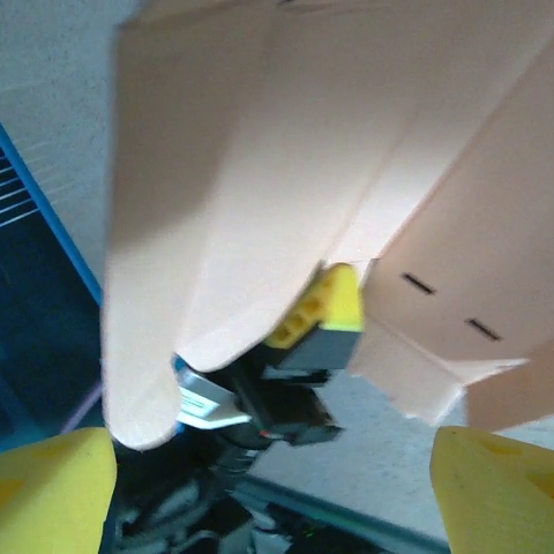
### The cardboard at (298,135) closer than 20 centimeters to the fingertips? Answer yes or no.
Yes.

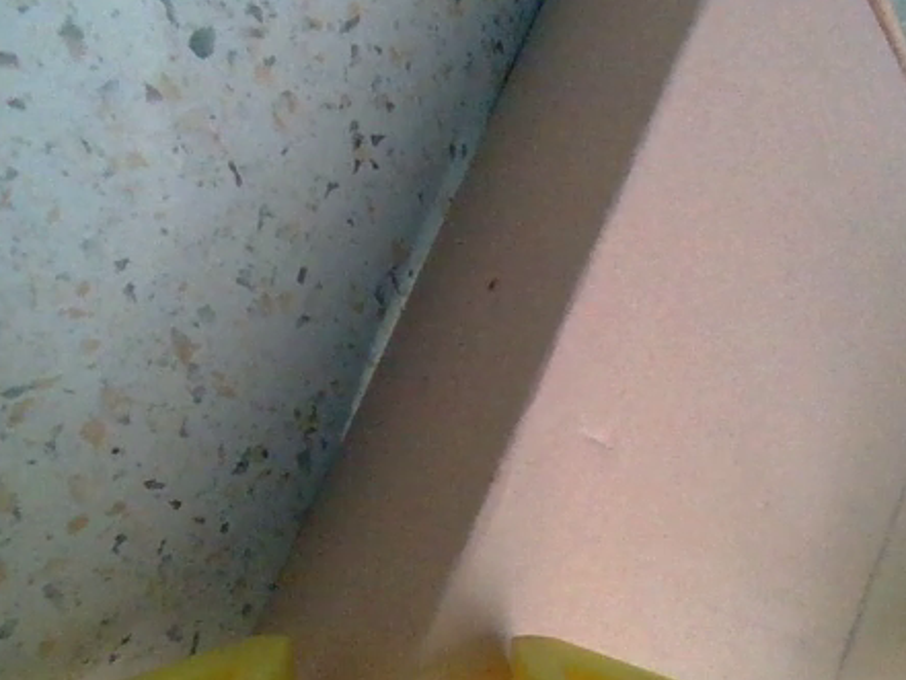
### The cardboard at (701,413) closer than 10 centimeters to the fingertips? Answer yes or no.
Yes.

